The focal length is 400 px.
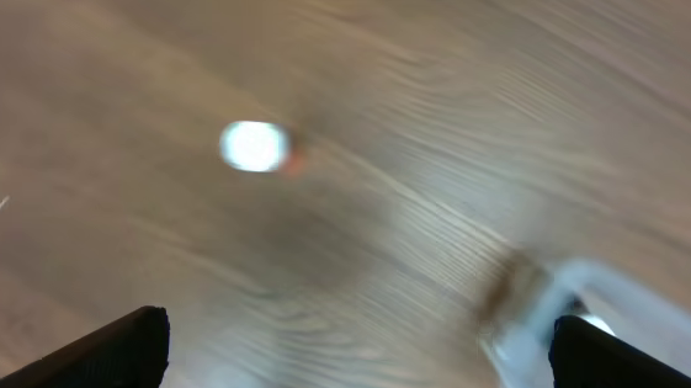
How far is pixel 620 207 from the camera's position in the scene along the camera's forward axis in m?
0.398

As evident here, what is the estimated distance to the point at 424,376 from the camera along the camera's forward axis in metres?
0.403

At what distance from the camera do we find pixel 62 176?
1.371 feet

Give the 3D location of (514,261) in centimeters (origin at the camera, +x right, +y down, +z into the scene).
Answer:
(17.2, 6.9, 40.1)

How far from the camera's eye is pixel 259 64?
1.353 feet

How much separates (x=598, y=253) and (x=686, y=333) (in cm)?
12.2

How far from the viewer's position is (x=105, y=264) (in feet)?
1.361

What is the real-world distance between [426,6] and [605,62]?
0.636 ft

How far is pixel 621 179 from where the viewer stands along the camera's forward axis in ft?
1.306

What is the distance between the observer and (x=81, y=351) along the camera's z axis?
0.071 meters

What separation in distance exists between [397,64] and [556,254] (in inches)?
9.95

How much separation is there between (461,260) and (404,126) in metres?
0.148

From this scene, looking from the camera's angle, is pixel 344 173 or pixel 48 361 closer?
pixel 48 361

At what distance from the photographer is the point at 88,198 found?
417mm

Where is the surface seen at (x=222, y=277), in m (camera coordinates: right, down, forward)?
(-0.124, 0.085, 0.411)

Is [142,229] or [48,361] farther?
[142,229]

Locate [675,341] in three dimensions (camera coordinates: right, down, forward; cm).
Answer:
(33.7, 15.1, 39.4)

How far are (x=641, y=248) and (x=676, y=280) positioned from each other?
0.049 m

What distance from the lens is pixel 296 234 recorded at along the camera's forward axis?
409 mm

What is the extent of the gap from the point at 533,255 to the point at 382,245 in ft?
0.507

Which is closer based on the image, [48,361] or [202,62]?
[48,361]
